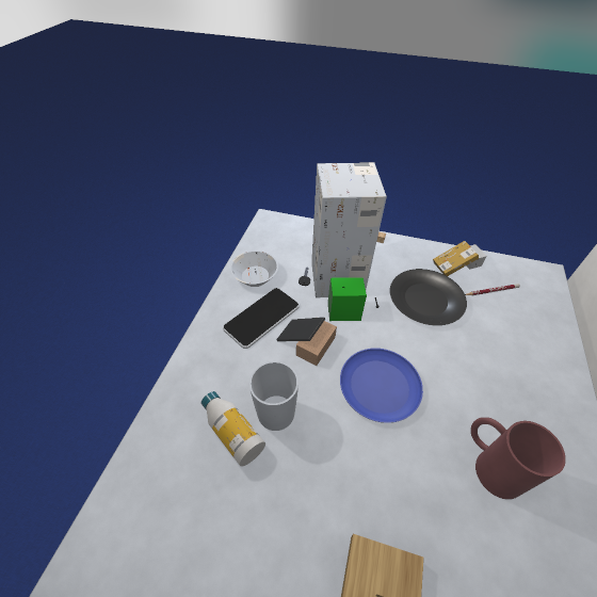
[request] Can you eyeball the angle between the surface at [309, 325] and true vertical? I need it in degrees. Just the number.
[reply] 53
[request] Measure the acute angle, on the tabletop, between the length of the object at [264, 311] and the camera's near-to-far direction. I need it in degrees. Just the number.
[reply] 43
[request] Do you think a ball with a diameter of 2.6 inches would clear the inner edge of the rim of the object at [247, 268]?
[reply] yes
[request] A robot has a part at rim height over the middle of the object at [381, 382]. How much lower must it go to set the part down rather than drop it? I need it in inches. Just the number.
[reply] 0.5
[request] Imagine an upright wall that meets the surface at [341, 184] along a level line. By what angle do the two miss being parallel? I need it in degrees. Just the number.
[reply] 90
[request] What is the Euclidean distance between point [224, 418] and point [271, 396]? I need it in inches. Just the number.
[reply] 3.9
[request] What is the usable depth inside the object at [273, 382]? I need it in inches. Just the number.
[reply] 4.1
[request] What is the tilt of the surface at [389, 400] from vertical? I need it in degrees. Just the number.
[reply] 90
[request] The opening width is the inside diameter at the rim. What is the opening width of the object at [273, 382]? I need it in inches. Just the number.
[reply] 2.7
